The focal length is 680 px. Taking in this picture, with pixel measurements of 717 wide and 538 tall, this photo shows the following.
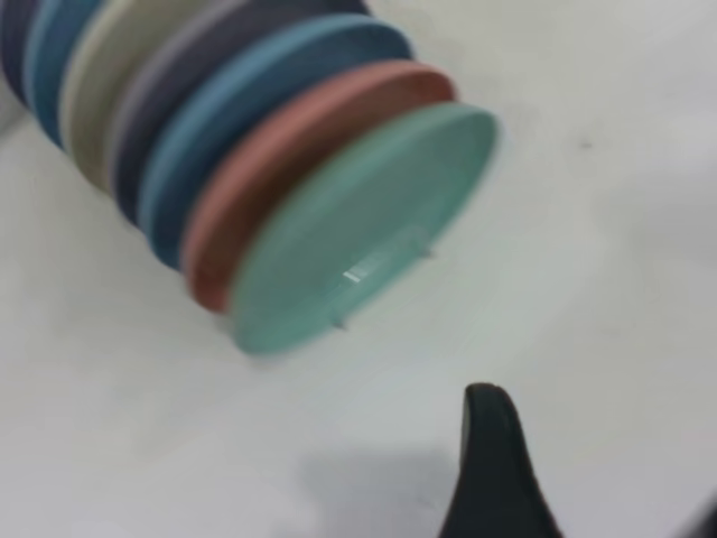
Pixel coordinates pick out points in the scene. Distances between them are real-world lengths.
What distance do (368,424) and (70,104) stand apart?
0.905 feet

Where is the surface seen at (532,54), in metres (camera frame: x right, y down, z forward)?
(0.128, -0.171, 0.530)

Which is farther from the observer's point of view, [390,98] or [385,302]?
[385,302]

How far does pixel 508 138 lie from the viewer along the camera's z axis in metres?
0.519

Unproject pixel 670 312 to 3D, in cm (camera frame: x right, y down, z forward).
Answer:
(21.5, 2.5, 48.9)

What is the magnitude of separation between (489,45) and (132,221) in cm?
30.3

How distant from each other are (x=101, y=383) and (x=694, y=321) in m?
0.422

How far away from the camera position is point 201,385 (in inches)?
19.35

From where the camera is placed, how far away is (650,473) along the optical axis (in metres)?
0.469

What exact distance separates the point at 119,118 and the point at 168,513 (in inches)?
10.78

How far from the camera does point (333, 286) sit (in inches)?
18.43

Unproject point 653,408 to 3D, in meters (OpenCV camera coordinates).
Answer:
(0.198, 0.091, 0.477)

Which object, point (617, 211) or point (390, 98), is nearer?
point (390, 98)

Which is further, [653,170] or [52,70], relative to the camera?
[653,170]

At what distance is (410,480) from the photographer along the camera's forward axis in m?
0.473

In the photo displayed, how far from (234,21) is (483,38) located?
9.78 inches

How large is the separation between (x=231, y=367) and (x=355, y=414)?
0.313 feet

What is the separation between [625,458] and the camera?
1.545ft

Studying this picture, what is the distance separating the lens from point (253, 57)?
0.325 meters

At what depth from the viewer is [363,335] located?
0.494 metres

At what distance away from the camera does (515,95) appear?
524 millimetres
